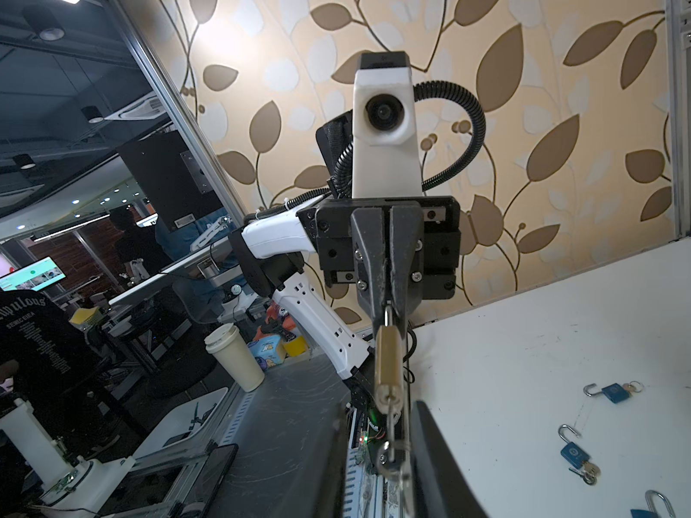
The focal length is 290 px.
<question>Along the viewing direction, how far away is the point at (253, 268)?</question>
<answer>50.8 centimeters from the camera.</answer>
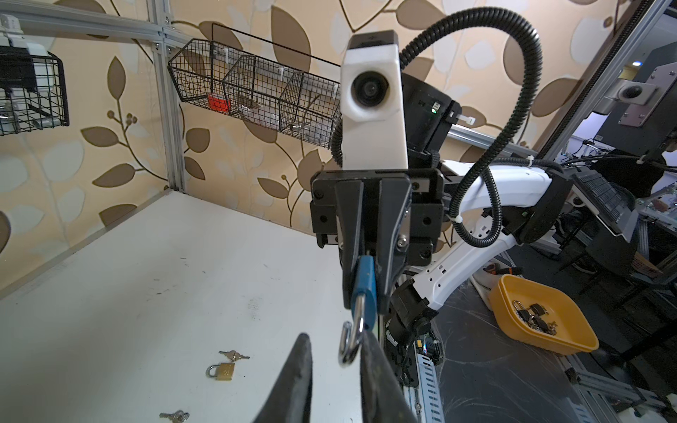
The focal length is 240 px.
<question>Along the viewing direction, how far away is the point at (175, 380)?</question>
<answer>39.2 centimeters from the camera.</answer>
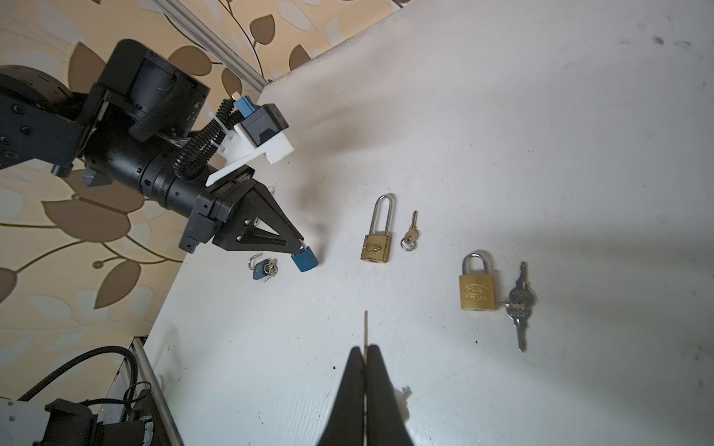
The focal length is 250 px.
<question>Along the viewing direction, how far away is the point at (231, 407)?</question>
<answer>32.0 centimeters from the camera.</answer>
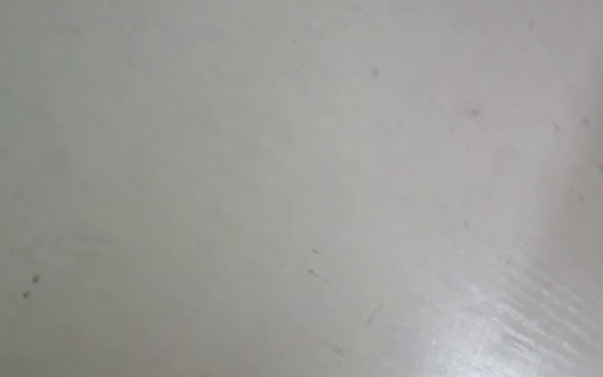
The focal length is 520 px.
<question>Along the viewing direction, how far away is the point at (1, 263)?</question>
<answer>9.4 centimeters from the camera.</answer>
